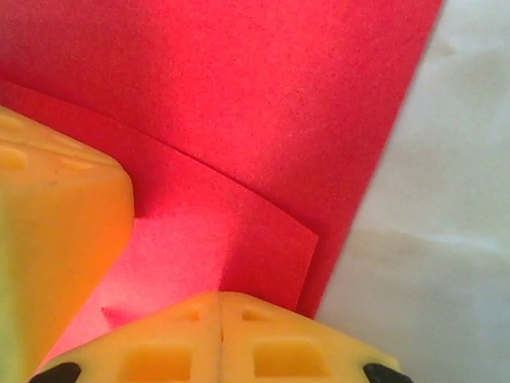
Question: gripper cam: up or down to line up with the paper at (222, 13)?
Answer: up

Question: Along the approach vector, what's the offset from the TCP to the paper at (222, 13)?
Answer: 0.4 inches

